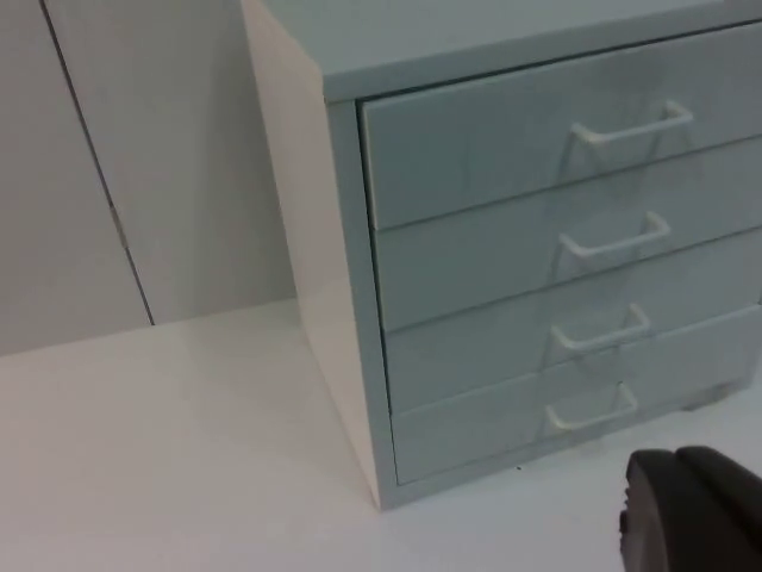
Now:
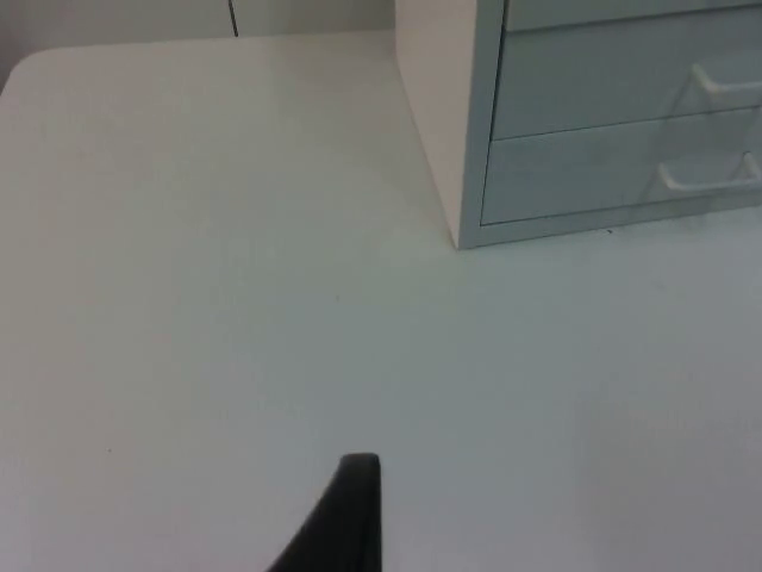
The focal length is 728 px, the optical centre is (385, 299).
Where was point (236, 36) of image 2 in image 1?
[151, 324]
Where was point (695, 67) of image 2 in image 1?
[553, 328]
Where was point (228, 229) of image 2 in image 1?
[154, 528]
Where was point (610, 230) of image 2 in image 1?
[518, 468]
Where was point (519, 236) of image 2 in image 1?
[437, 488]
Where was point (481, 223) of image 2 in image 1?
[398, 483]
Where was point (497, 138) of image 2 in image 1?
[396, 412]
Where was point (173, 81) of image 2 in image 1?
[94, 379]
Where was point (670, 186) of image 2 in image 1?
[559, 426]
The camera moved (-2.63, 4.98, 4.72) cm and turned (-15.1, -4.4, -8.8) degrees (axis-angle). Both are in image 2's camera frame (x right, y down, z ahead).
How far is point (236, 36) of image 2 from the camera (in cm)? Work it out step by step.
In image 1: (151, 324)
Lens distortion: small
Corrected for the turn = (151, 324) rotated by (15.1, 4.4, 8.8) degrees = (219, 99)
Shift in y = 99 - 36 = 63 px
Pixels from centre = 99 - 299 = -200 px
Depth = (focal length * move down - pixels from centre * move ahead) / shift = (728 * 4.98 - (-200) * 4.72) / 63 = (3625.44 - (-944)) / 63 = 4569.44 / 63 = 72.5 cm
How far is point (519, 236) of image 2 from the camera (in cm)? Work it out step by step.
In image 1: (437, 488)
Lens distortion: small
Corrected for the turn = (437, 488) rotated by (15.1, 4.4, 8.8) degrees = (477, 303)
Shift in y = 303 - 236 = 67 px
Pixels from centre = 303 - 299 = 4 px
Depth = (focal length * move down - pixels from centre * move ahead) / shift = (728 * 4.98 - 4 * 4.72) / 67 = (3625.44 - 18.88) / 67 = 3606.56 / 67 = 53.8 cm
